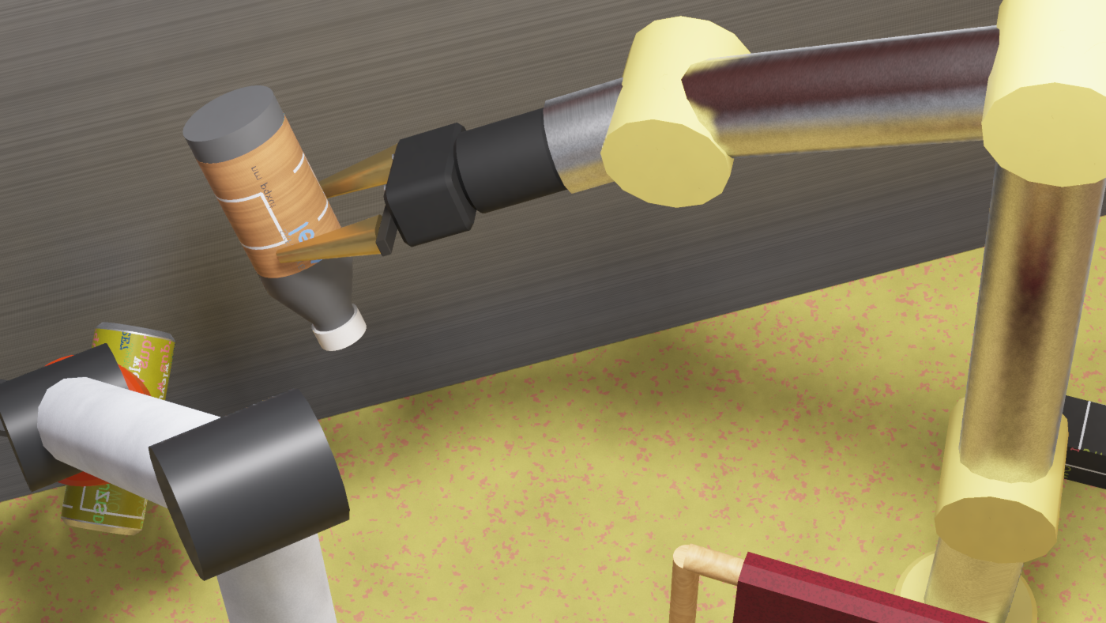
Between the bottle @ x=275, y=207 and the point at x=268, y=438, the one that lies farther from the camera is the bottle @ x=275, y=207.
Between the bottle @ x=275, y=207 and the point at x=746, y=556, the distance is 0.3 m.
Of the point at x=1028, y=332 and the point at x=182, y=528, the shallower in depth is the point at x=182, y=528.
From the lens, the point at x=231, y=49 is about 1.4 m away.
